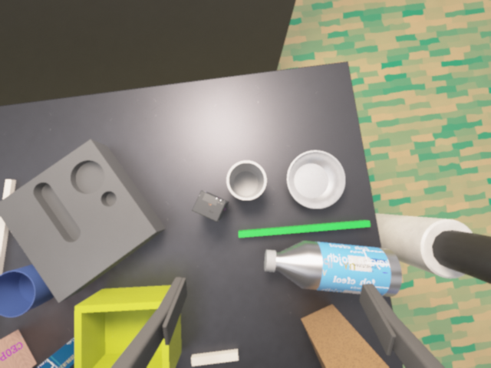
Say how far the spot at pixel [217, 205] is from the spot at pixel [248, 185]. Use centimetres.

9.5

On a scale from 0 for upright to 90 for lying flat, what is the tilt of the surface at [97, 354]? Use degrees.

0

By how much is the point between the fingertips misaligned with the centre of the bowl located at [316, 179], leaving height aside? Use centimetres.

12.9

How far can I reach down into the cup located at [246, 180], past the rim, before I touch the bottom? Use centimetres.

5.7

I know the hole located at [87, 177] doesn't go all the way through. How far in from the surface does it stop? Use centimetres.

1.1

